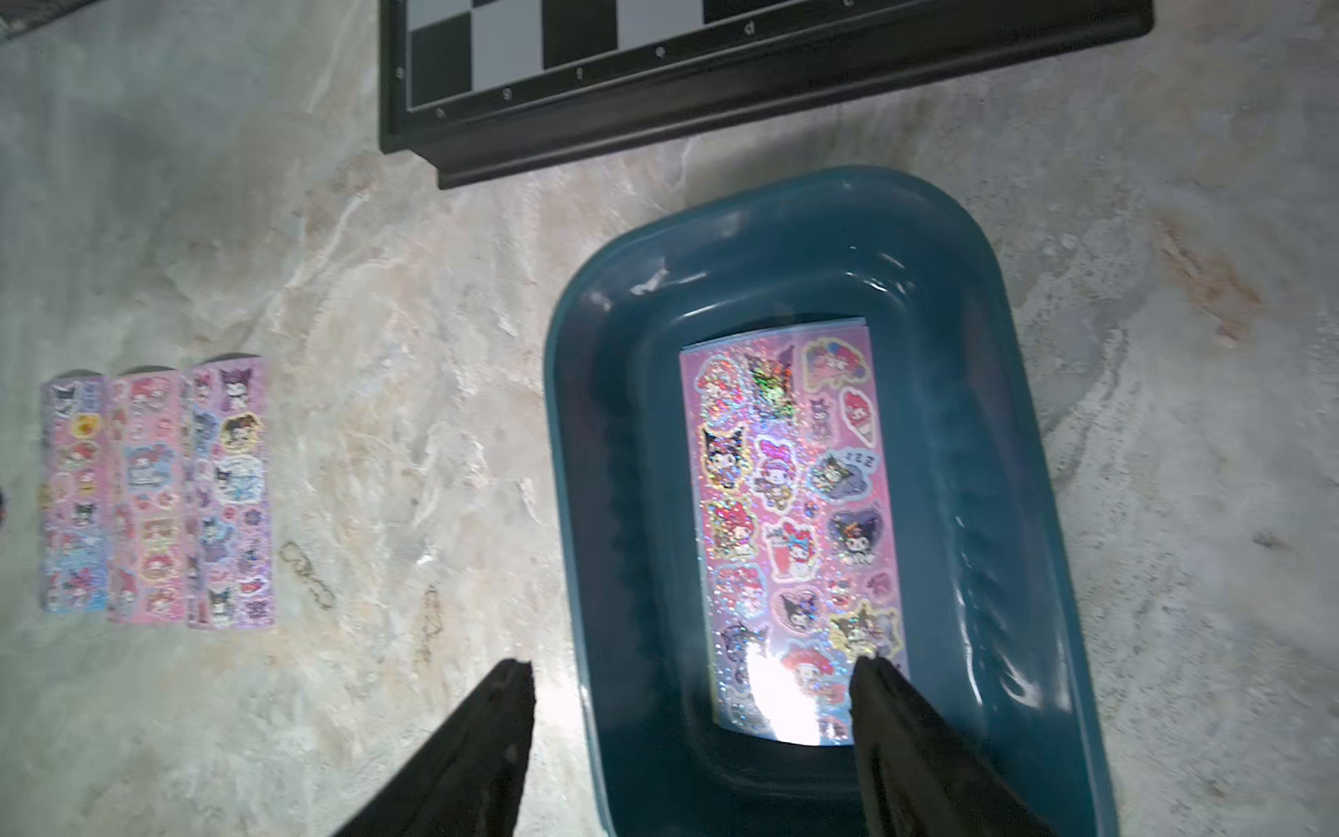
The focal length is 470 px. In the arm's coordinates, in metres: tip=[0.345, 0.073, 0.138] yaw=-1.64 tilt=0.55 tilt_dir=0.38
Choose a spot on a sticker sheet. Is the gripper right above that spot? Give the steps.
Sticker sheet: pixel (797, 522)
Going straight down, the gripper lands at: (754, 541)
Offset right in the picture ≈ 0.019 m
Offset up in the picture ≈ 0.009 m
Picture right, in the arm's axes = (cos(yaw), sin(yaw)) = (cos(-1.64), sin(-1.64)) = (-0.069, -0.998)
Picture up, in the arm's axes = (-sin(yaw), cos(yaw)) = (0.998, -0.069)
Move = offset right × picture right + offset up × picture up = 0.019 × (-0.069, -0.998) + 0.009 × (0.998, -0.069) = (0.008, -0.020) m
Target = tip + move = (0.345, 0.073) + (0.008, -0.020) = (0.353, 0.053) m
Length of the move = √(0.008² + (-0.020)²) = 0.022 m
Lined up (within 0.02 m)? 0.022 ≥ 0.02, so no
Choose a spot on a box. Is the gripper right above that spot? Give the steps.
Box: pixel (1015, 508)
Going straight down, the gripper lands at: (754, 541)
Offset right in the picture ≈ 0.093 m
Offset up in the picture ≈ 0.024 m
Picture right, in the arm's axes = (cos(yaw), sin(yaw)) = (cos(-1.64), sin(-1.64)) = (-0.069, -0.998)
Picture up, in the arm's axes = (-sin(yaw), cos(yaw)) = (0.998, -0.069)
Move = offset right × picture right + offset up × picture up = 0.093 × (-0.069, -0.998) + 0.024 × (0.998, -0.069) = (0.018, -0.094) m
Target = tip + move = (0.345, 0.073) + (0.018, -0.094) = (0.363, -0.021) m
Length of the move = √(0.018² + (-0.094)²) = 0.096 m
Lined up (within 0.02 m)? 0.096 ≥ 0.02, so no
